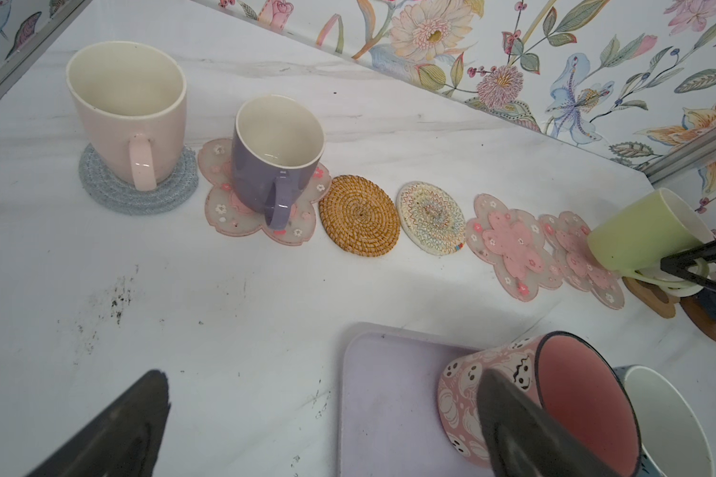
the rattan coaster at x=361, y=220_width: 10 centimetres.
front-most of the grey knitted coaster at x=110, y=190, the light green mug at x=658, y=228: The grey knitted coaster.
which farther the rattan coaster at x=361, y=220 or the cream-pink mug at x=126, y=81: The rattan coaster.
